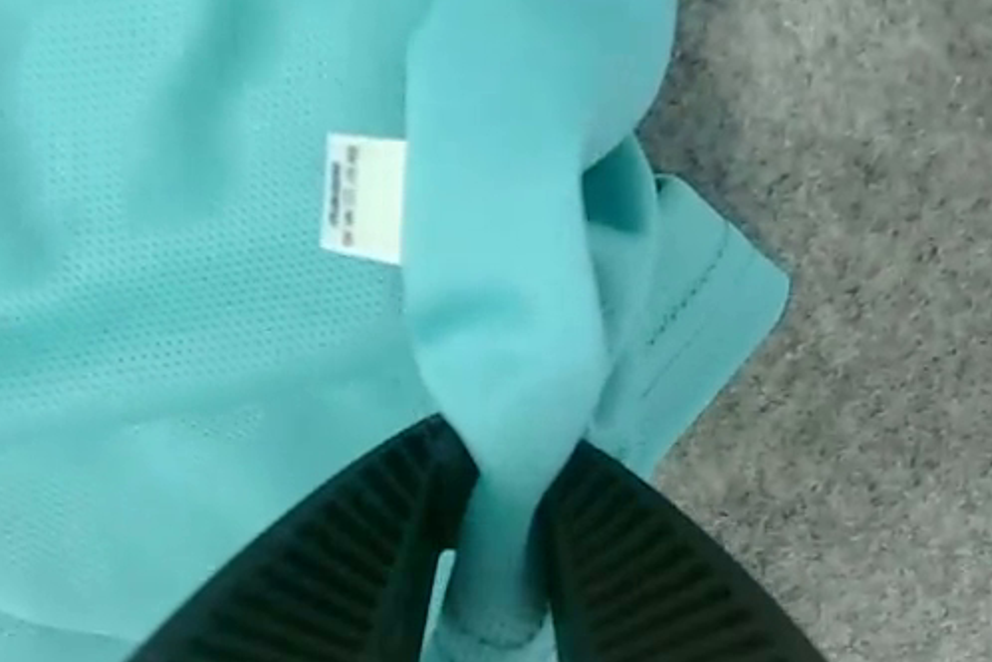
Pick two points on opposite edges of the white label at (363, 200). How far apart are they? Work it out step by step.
Real size ≈ 1.8 cm
Edge pixels: (359, 258), (369, 136)
Size in pixels = √((369 - 359)² + (258 - 136)²) = 122 px
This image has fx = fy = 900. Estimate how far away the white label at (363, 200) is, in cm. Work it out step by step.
Distance from the camera = focal length × real size / size in pixels = 900 × 1.8 / 122 = 13.3 cm
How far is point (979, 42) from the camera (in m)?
0.162
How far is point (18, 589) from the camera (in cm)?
14.2
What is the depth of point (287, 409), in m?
0.140
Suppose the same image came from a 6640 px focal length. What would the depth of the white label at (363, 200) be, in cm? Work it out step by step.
Distance from the camera = focal length × real size / size in pixels = 6640 × 1.8 / 122 = 98.0 cm
